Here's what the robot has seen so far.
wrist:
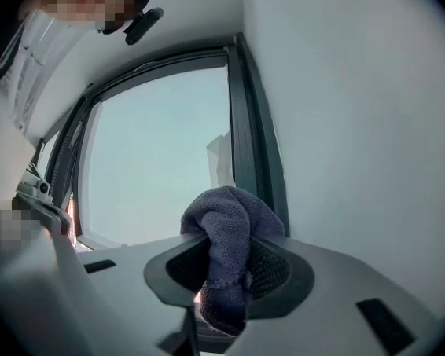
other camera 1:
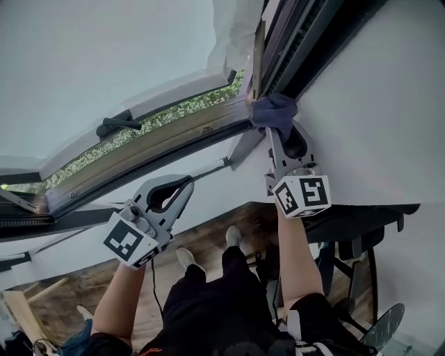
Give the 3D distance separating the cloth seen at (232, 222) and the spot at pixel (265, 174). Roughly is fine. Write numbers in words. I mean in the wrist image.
Four inches.
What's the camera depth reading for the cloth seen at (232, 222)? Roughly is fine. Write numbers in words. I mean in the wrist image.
Three inches.
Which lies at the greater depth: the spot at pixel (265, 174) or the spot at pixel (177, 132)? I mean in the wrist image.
The spot at pixel (177, 132).
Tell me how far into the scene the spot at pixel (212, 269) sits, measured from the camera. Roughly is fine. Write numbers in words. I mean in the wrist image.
Three inches.
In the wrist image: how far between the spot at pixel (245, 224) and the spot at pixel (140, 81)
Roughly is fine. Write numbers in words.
Twenty-nine inches.
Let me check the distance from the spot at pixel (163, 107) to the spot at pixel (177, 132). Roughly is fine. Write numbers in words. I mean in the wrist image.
Six inches.
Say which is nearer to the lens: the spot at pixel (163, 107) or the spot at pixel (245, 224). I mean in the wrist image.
The spot at pixel (245, 224).
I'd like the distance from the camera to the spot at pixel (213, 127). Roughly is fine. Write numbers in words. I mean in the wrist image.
Fifteen inches.
